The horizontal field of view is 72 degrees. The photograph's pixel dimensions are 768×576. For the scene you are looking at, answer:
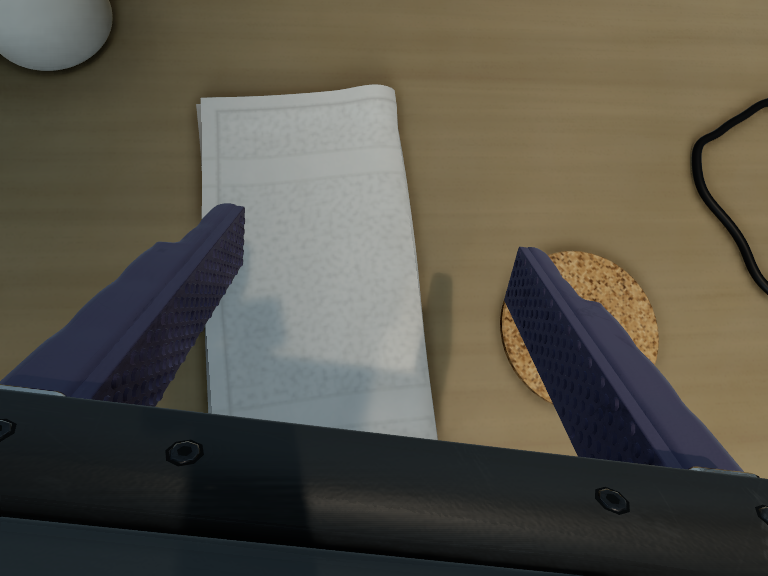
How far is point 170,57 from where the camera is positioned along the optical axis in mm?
348

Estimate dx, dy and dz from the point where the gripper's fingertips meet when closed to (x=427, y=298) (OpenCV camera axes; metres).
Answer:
(0.028, 0.019, 0.119)

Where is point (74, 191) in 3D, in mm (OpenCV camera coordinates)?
(-186, -58, 320)

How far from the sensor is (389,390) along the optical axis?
11.82 inches

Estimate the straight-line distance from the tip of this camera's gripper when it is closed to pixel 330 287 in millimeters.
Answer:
109

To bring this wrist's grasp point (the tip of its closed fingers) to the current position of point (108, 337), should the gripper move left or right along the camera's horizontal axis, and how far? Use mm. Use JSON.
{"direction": "left", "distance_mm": 54}

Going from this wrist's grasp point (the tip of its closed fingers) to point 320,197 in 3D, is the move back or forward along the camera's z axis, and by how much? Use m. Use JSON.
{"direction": "forward", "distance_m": 0.117}

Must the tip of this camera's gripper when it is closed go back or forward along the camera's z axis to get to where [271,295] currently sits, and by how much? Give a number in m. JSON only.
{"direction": "forward", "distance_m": 0.100}

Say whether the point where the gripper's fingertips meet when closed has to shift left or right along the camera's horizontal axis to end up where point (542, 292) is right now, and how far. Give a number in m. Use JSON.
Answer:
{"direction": "right", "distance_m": 0.053}

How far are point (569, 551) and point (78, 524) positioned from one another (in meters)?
0.06

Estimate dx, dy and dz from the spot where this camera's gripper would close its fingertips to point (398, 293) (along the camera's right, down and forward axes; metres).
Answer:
(0.010, 0.016, 0.107)

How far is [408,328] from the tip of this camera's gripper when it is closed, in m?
0.11

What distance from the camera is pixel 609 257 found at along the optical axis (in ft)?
1.13

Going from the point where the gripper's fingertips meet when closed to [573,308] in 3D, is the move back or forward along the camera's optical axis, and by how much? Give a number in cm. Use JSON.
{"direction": "back", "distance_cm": 5.0}

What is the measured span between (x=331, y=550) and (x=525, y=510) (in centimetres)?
2.6

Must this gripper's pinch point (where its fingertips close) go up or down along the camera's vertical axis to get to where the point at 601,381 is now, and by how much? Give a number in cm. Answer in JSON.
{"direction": "down", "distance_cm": 3.5}

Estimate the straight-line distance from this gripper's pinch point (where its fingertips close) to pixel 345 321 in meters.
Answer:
0.11

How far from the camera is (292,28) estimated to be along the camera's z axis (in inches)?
14.26

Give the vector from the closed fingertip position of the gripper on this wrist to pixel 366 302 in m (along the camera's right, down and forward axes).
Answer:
(-0.009, 0.021, 0.104)

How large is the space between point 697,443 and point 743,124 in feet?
1.21
